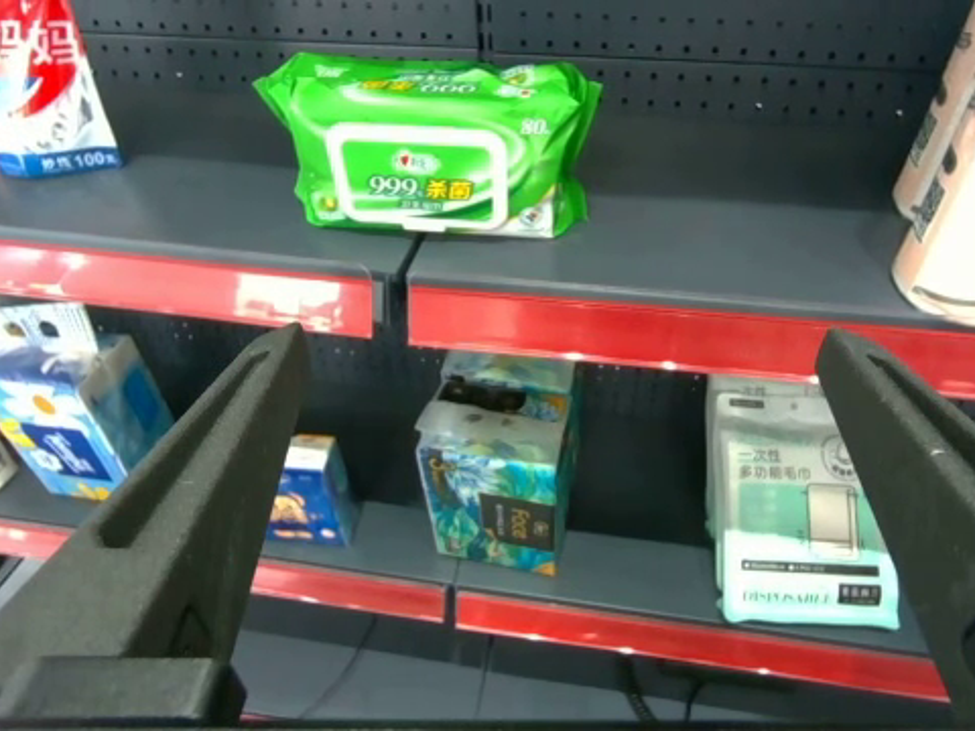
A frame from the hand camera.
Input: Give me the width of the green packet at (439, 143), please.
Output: Best guess: 11.1 centimeters.
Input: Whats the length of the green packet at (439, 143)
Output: Around 18.5 centimeters, longest side.
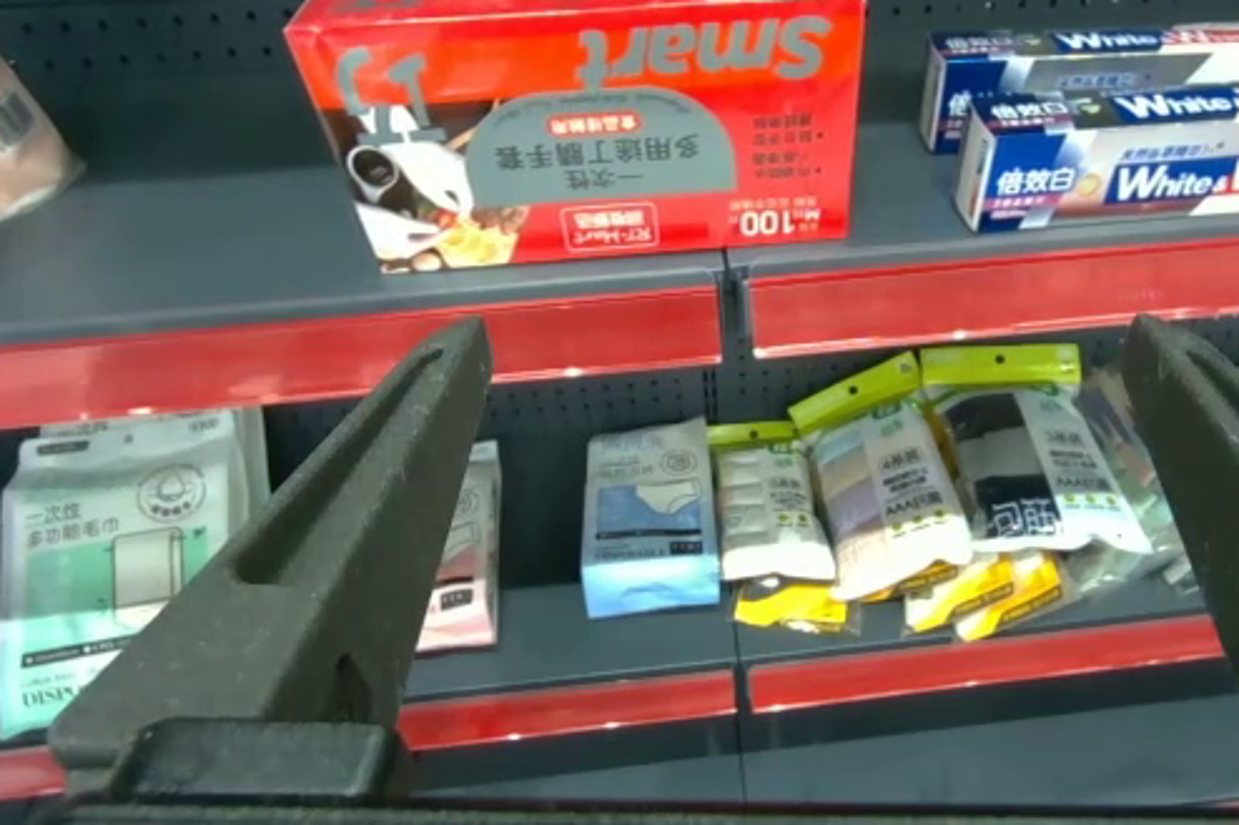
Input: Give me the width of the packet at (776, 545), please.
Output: Best guess: 9.1 centimeters.
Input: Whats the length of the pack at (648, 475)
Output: Around 18.2 centimeters, longest side.
